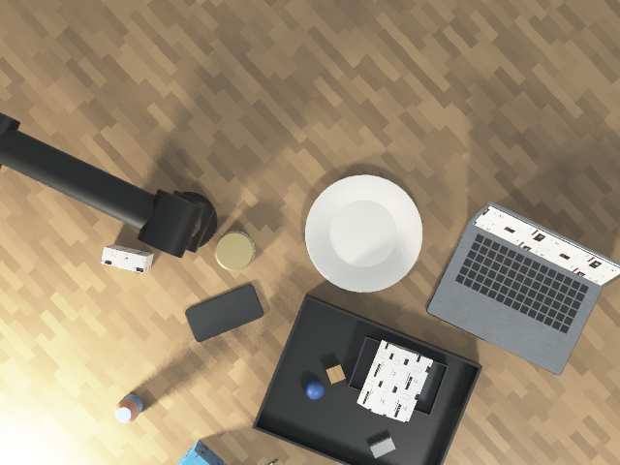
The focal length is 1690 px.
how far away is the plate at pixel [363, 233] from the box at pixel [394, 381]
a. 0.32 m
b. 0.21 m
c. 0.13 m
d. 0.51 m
a
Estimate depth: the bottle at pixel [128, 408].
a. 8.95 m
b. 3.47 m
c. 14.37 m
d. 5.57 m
b
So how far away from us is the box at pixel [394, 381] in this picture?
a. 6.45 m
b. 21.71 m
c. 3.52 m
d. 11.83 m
c
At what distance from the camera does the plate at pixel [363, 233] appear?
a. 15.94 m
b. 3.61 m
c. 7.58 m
b
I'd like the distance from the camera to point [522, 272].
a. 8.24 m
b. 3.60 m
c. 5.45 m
b
